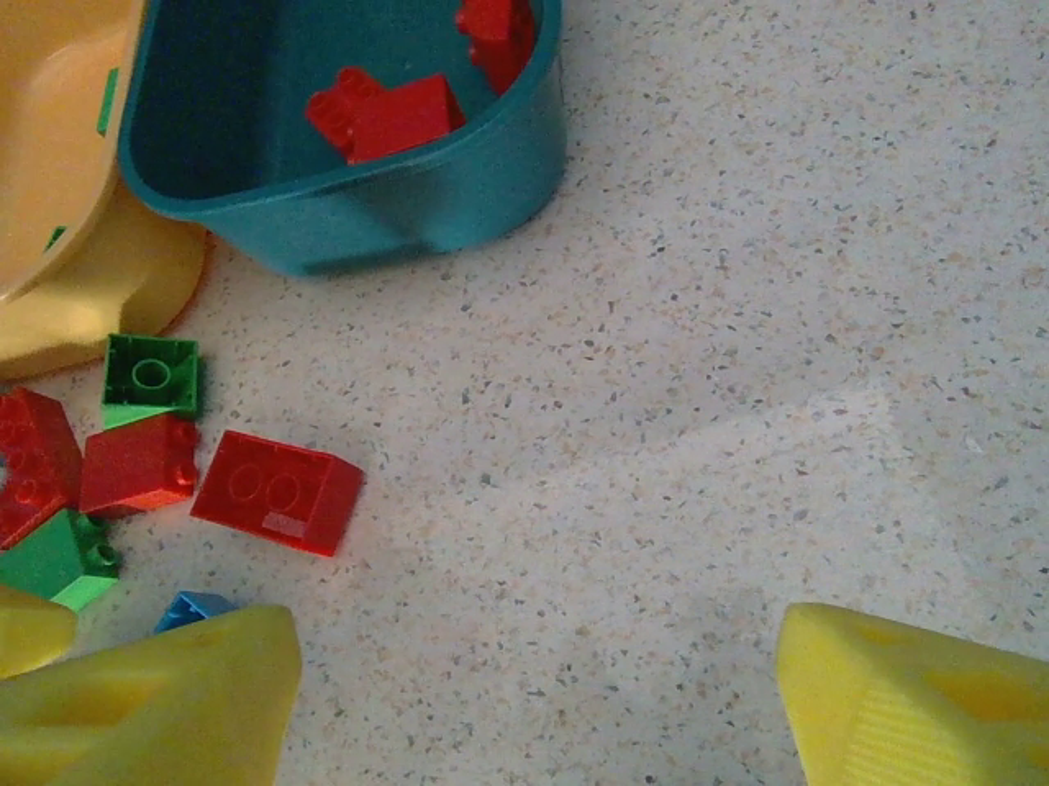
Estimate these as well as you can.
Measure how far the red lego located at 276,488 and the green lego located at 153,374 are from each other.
About 3 in

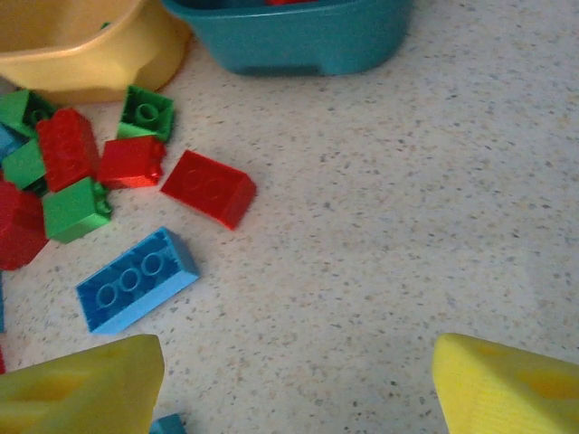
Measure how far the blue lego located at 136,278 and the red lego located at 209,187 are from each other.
About 3 in

